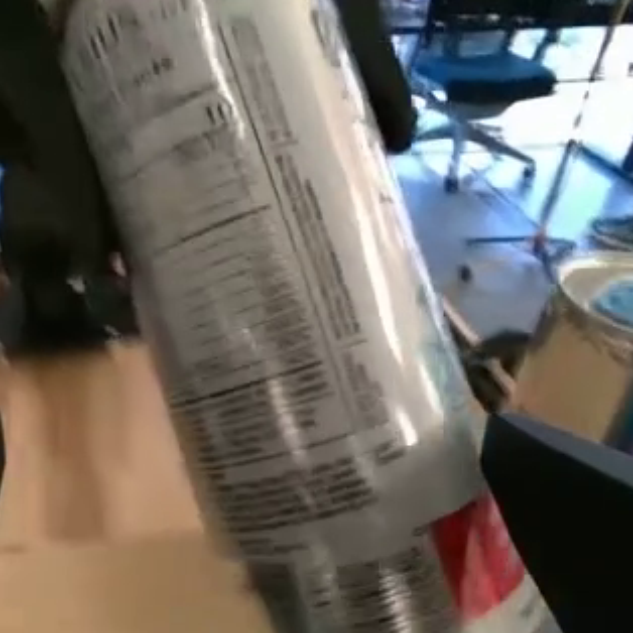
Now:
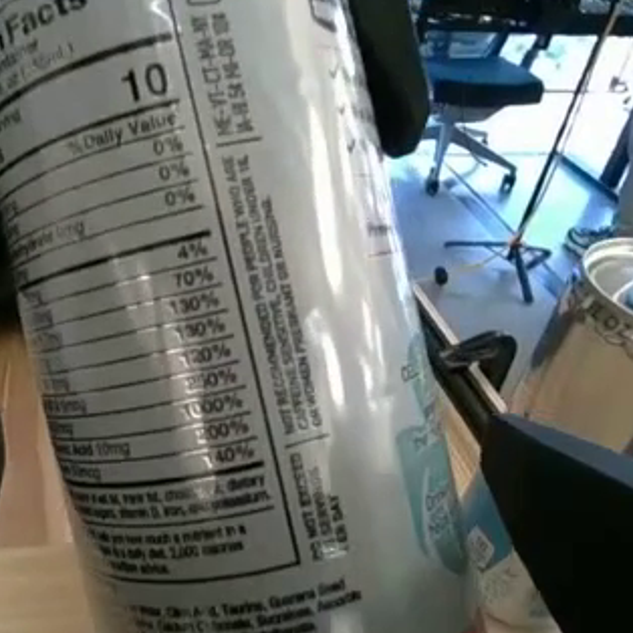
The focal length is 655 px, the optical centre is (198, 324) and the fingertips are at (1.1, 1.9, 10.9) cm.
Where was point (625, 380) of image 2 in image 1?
[598, 371]
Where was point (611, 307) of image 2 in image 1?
[581, 312]
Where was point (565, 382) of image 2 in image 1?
[550, 374]
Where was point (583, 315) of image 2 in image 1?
[561, 319]
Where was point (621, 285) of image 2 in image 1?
[591, 292]
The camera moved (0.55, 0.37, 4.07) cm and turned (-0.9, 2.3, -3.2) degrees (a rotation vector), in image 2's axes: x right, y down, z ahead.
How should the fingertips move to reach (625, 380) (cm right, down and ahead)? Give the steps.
Same point in image 1: (598, 371)
Lens distortion: small
With the camera's turn undone = (598, 371) rotated by (0.9, -2.3, 3.2) degrees = (559, 381)
Disparity in x = 559 - 625 = -66 px
Pixels from centre = 559 - 198 = 361 px
Depth = (focal length × move right - pixels from centre × move ahead) / disparity = (655 × 0.55 - 361 × 4.07) / (-66) = (360.25 - 1469.27) / (-66) = -1109.02 / (-66) = 16.8 cm
Right of the camera ≈ 11.1 cm
Down from the camera ≈ 1.5 cm
Offset = (right, down, depth) - fingertips = (11.1, 1.5, 16.8) - (1.1, 1.9, 10.9) = (10.0, -0.4, 5.9) cm
Would closing now pinch that exact spot? no
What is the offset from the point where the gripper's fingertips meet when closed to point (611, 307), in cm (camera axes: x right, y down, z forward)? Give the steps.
Same point in image 1: (581, 312)
Lens distortion: small
With the camera's turn undone = (581, 312) rotated by (0.9, -2.3, 3.2) degrees = (547, 322)
Disparity in x = 547 - 611 = -64 px
Pixels from centre = 547 - 198 = 349 px
Depth = (focal length × move right - pixels from centre × move ahead) / disparity = (655 × 0.55 - 349 × 4.07) / (-64) = (360.25 - 1420.43) / (-64) = -1060.18 / (-64) = 16.6 cm
Right of the camera = (x - centre x) × depth / focal length = (611 - 198) × 16.6 / 655 = 10.5 cm
Down from the camera = (y - centre y) × depth / focal length = (307 - 324) × 16.6 / 655 = -0.4 cm
Offset = (right, down, depth) - fingertips = (10.5, -0.4, 16.6) - (1.1, 1.9, 10.9) = (9.4, -2.3, 5.7) cm
Would closing now pinch that exact spot? no
